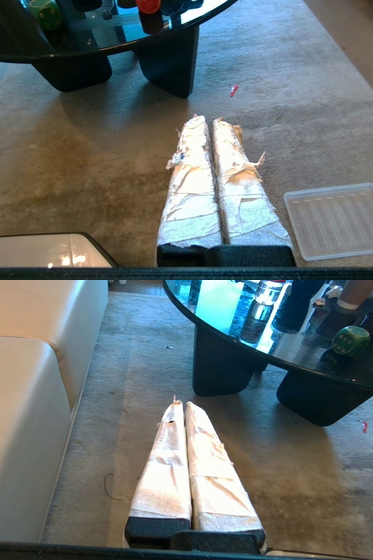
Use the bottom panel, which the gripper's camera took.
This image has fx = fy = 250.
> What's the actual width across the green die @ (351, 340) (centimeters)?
~6.7 centimeters
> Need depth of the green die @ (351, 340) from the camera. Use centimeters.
~52.8 centimeters
